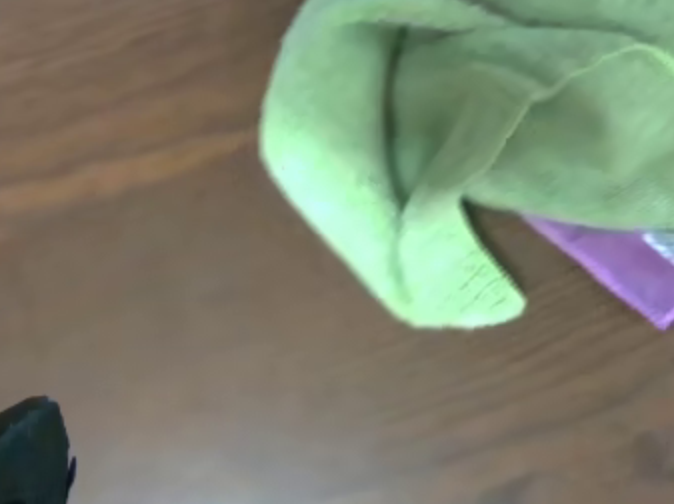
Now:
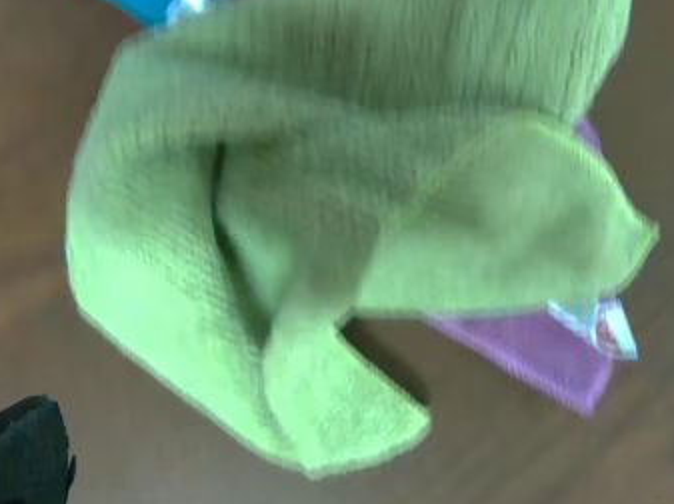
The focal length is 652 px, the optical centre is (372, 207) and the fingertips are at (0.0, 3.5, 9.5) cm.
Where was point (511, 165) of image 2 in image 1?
[637, 87]
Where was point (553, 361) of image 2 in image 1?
[639, 283]
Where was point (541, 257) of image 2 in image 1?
[645, 180]
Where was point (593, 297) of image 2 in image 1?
out of view
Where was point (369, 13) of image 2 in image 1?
out of view
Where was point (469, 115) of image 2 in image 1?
[609, 38]
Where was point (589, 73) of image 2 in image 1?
out of view
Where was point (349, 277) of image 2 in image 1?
[481, 153]
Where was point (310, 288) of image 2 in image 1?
[447, 162]
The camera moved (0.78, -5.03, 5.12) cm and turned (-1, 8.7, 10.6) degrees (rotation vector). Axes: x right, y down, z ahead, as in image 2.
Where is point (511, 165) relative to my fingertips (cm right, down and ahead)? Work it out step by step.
Same point in image 1: (637, 87)
Lens distortion: small
With the camera's turn undone = (637, 87) rotated by (1, -8.7, -10.6) degrees = (503, 45)
Parallax in y = 45 − 165 = -120 px
Pixels from centre = 45 − 207 = -162 px
Depth = (focal length × move down − pixels from centre × move ahead) ÷ parallax = (652 × (-5.03) − (-162) × 5.12) ÷ (-120) = (-3279.56 − (-829.44)) ÷ (-120) = -2450.12 ÷ (-120) = 20.4 cm
Right of the camera = (x − centre x) × depth ÷ focal length = (511 − 372) × 20.4 ÷ 652 = 4.3 cm
Down from the camera = (y − centre y) × depth ÷ focal length = (165 − 207) × 20.4 ÷ 652 = -1.3 cm
From the fingertips = (right, down, depth) − fingertips = (4.3, -1.3, 20.4) − (0.0, 3.5, 9.5) = (4.3, -4.8, 10.9) cm
Between the fingers? no
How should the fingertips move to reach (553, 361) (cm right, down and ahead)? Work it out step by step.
Same point in image 1: (639, 283)
Lens distortion: small
With the camera's turn undone = (639, 283) rotated by (1, -8.7, -10.6) degrees = (537, 229)
Parallax in y = 229 − 361 = -132 px
Pixels from centre = 229 − 207 = 22 px
Depth = (focal length × move down − pixels from centre × move ahead) ÷ parallax = (652 × (-5.03) − 22 × 5.12) ÷ (-132) = (-3279.56 − 112.64) ÷ (-132) = -3392.2 ÷ (-132) = 25.7 cm
Right of the camera = (x − centre x) × depth ÷ focal length = (553 − 372) × 25.7 ÷ 652 = 7.1 cm
Down from the camera = (y − centre y) × depth ÷ focal length = (361 − 207) × 25.7 ÷ 652 = 6.1 cm
From the fingertips = (right, down, depth) − fingertips = (7.1, 6.1, 25.7) − (0.0, 3.5, 9.5) = (7.1, 2.6, 16.2) cm
Between the fingers? no
